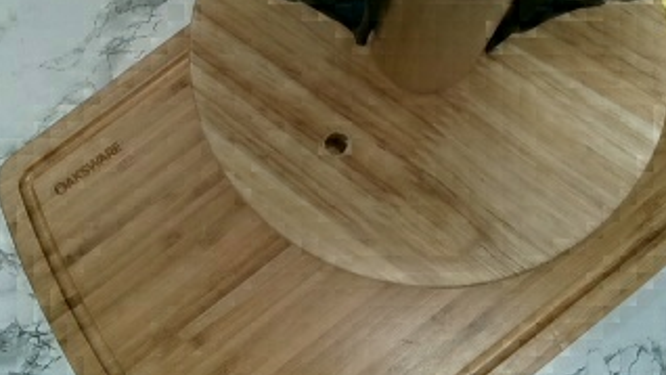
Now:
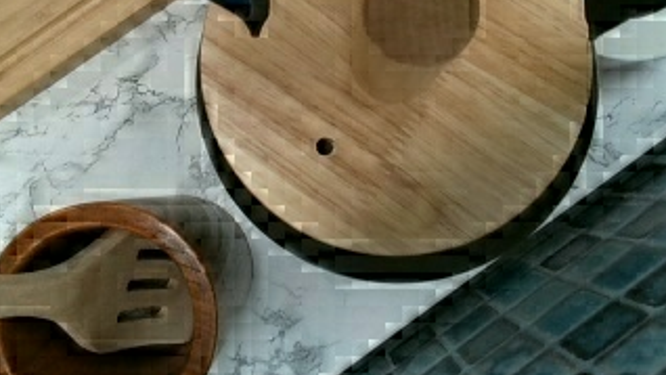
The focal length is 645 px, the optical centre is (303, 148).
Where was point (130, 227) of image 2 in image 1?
out of view
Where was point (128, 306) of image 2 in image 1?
out of view
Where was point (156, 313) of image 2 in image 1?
out of view
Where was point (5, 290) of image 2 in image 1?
out of view
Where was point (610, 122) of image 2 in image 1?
out of view
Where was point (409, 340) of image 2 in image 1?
out of view
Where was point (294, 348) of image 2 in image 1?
out of view
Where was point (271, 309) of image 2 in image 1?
out of view
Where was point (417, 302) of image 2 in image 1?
out of view
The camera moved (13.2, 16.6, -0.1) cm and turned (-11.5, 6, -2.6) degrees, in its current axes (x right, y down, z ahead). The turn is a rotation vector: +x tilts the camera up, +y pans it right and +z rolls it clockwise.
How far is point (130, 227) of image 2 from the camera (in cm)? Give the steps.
In image 1: out of view, so can't triangulate
Estimated depth ≈ 24.6 cm
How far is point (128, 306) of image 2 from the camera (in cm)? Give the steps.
In image 1: out of view, so can't triangulate
Estimated depth ≈ 31.3 cm
